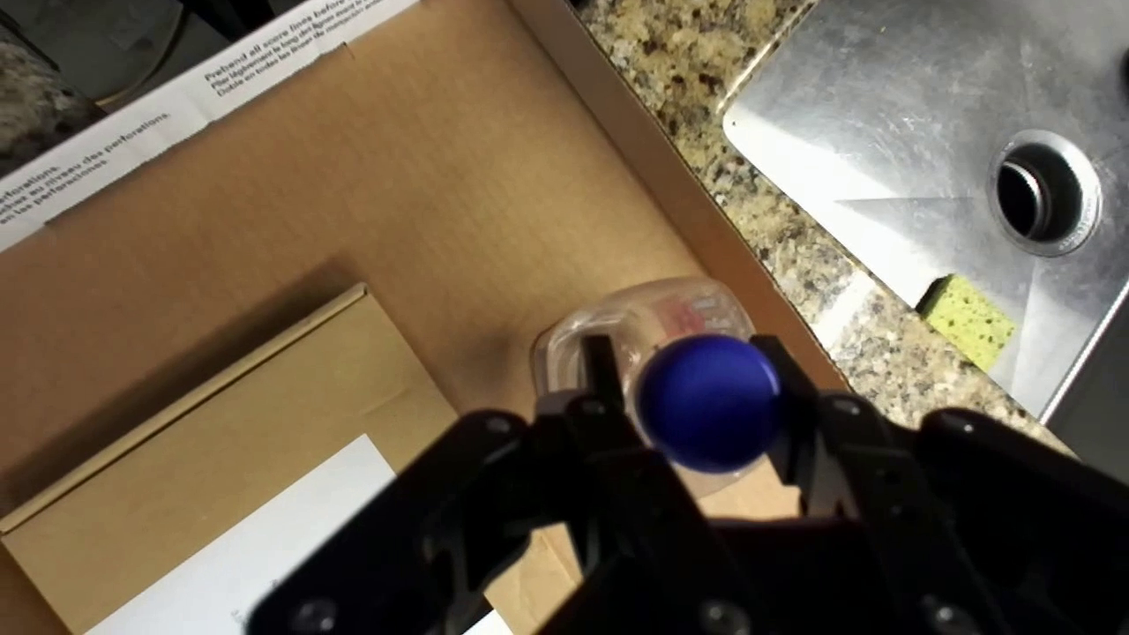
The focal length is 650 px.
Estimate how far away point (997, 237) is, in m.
0.557
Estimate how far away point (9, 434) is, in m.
0.267
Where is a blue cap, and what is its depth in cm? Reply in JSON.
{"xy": [707, 407], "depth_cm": 14.5}
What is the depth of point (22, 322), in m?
0.272
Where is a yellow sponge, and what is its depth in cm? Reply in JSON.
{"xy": [966, 318], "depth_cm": 52.1}
